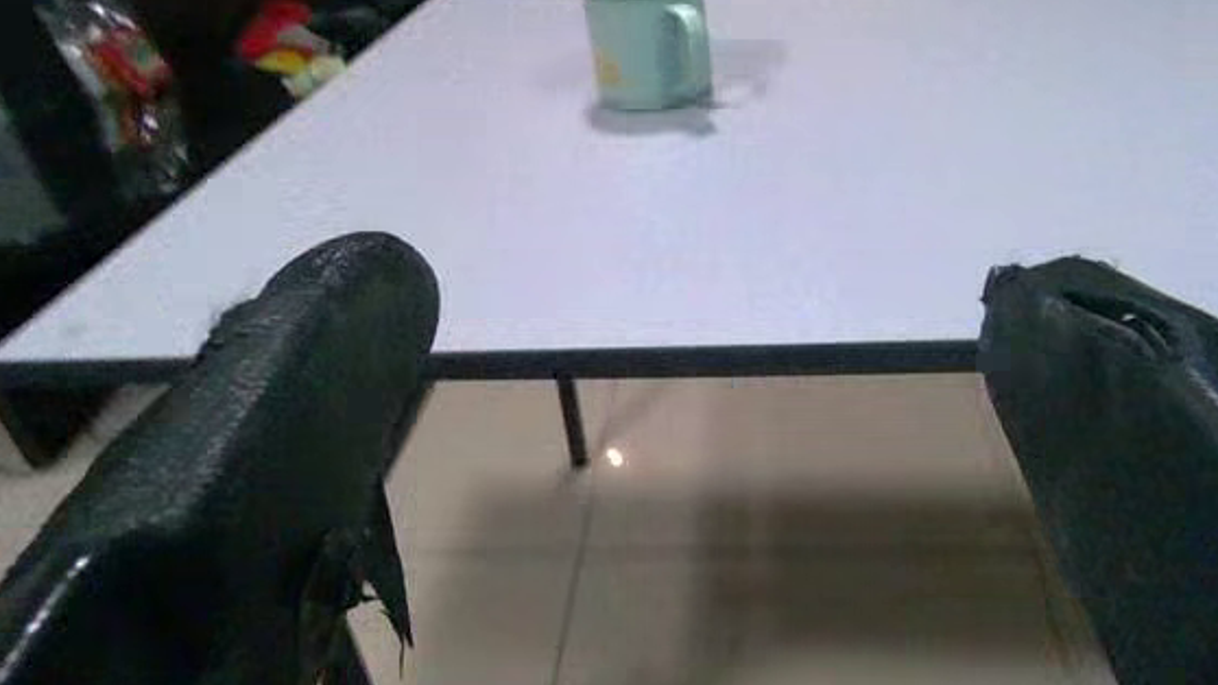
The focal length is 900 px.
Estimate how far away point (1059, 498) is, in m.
0.082
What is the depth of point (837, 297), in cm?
35.1
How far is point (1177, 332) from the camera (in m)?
0.073
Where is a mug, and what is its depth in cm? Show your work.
Position in the image: (649, 38)
Edges: (593, 45), (707, 29)
Size in pixels = √((707 - 593)² + (45 - 29)²) = 115 px
Actual size ≈ 7.1 cm
Depth = focal length × actual size / size in pixels = 900 × 7.1 / 115 = 55.6 cm
